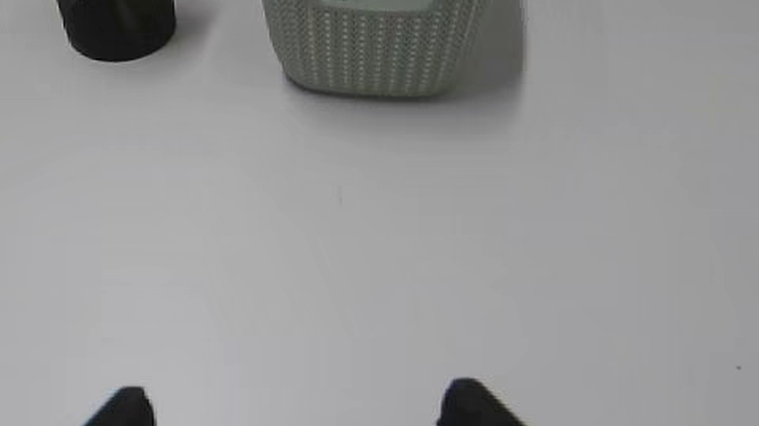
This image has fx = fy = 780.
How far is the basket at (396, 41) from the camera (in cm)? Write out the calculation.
Actual span ≈ 12.6 cm
Opposite edges: (266, 14), (482, 14)
Span in pixels = 482 − 266 = 216 px
Distance = focal length × actual span / span in pixels = 780 × 12.6 / 216 = 45.5 cm
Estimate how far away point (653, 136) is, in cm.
47.7
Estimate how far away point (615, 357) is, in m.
0.382
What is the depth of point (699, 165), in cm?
46.1
